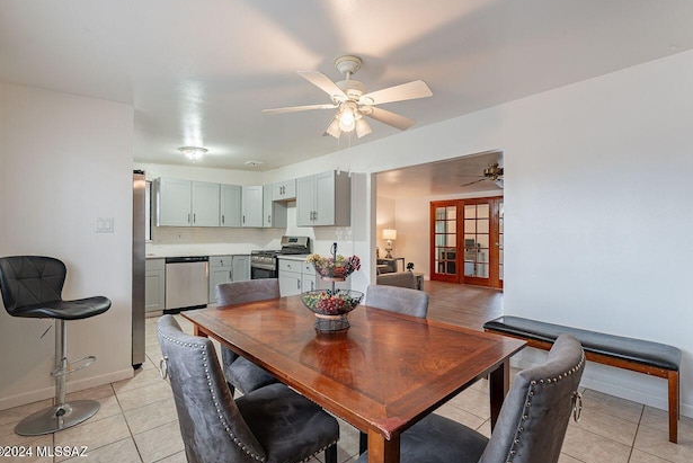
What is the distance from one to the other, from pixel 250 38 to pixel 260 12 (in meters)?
0.27

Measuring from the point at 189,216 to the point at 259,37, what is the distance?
13.4ft

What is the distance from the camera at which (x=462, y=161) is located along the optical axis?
16.2ft

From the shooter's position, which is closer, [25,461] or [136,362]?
[25,461]

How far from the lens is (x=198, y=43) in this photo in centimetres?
206

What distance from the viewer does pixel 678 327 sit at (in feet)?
7.25

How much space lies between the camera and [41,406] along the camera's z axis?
2522mm

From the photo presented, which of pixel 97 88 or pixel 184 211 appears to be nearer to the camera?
pixel 97 88

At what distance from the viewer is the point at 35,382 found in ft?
8.56

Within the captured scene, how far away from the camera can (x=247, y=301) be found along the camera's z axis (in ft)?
7.76

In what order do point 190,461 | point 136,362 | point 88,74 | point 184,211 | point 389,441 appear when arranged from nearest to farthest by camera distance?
point 389,441
point 190,461
point 88,74
point 136,362
point 184,211

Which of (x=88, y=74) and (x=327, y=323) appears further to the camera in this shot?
(x=88, y=74)

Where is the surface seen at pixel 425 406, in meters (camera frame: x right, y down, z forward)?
(0.23, 0.50, 0.95)

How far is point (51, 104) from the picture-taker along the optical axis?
107 inches

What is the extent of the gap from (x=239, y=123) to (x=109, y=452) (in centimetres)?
292

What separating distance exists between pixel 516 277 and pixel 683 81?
1.77m

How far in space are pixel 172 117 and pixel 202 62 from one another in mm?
1339

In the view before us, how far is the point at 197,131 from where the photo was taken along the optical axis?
12.6 ft

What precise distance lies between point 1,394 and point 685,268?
4.89m

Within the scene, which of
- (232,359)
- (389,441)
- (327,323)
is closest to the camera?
(389,441)

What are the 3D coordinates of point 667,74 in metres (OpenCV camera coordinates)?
(2.18, -1.06, 2.23)

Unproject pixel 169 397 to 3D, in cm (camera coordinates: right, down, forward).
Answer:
(-136, 127, 258)

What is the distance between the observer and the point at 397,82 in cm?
255
